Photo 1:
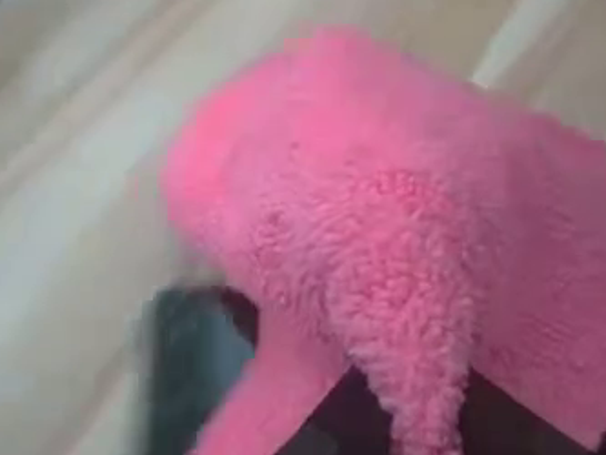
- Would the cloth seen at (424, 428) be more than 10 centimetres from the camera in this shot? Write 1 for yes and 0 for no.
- 0
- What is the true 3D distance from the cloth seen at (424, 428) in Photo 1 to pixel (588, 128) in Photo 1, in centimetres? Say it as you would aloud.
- eighteen centimetres
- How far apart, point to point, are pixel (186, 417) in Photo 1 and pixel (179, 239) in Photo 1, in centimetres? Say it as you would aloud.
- six centimetres
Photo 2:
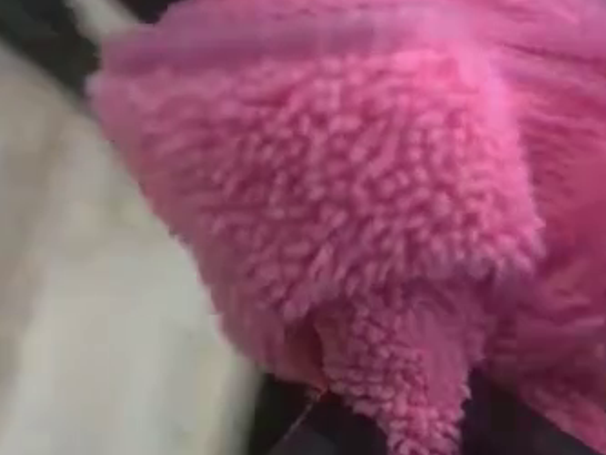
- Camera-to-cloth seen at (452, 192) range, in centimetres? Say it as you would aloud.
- eight centimetres
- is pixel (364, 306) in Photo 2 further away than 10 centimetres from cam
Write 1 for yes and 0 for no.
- 0
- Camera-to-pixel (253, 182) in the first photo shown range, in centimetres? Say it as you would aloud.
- eleven centimetres
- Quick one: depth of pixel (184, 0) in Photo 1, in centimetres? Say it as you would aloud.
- twenty-five centimetres
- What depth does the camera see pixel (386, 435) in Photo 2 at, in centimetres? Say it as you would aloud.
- seven centimetres
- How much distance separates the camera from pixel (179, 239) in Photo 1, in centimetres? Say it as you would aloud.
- twenty-one centimetres
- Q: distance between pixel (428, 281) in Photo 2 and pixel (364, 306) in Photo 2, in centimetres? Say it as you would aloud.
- one centimetre
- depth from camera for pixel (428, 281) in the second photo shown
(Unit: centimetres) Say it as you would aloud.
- eight centimetres
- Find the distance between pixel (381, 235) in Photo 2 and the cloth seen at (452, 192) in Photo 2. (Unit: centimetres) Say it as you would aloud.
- one centimetre
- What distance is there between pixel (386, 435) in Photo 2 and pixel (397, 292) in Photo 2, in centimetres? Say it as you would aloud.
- two centimetres
